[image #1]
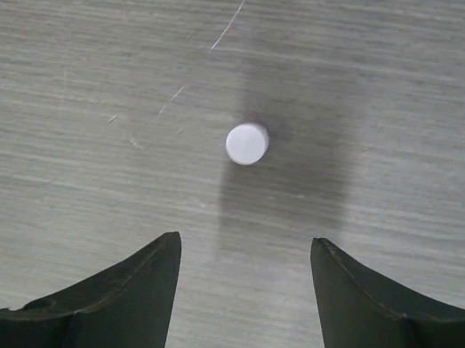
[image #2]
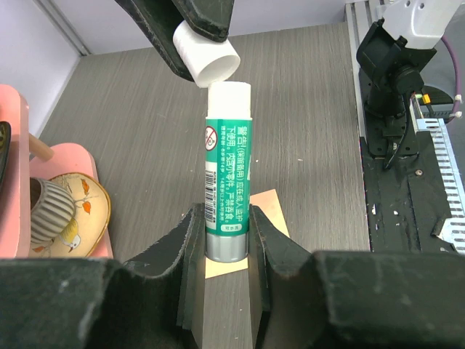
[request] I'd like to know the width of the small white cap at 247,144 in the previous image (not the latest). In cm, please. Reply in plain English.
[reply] About 2.1 cm, judging by the image.
